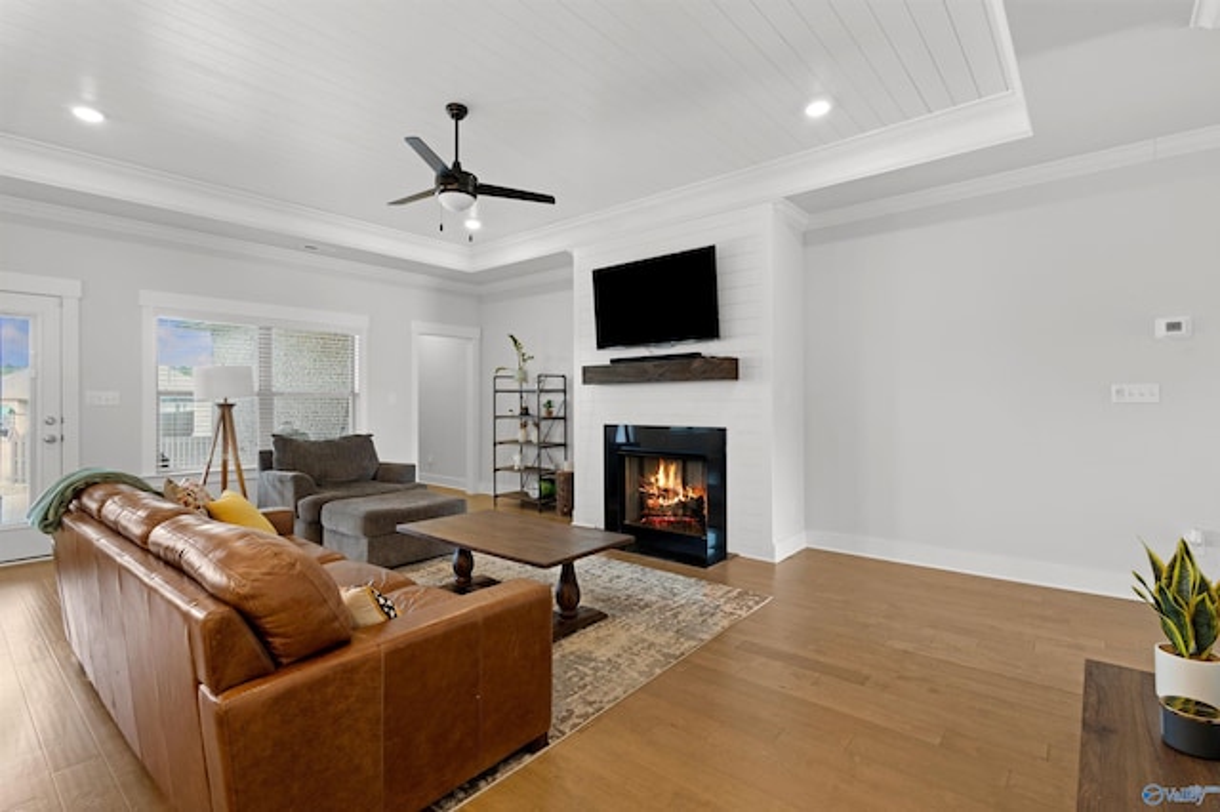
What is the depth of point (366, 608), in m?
1.796
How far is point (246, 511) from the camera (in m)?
2.882
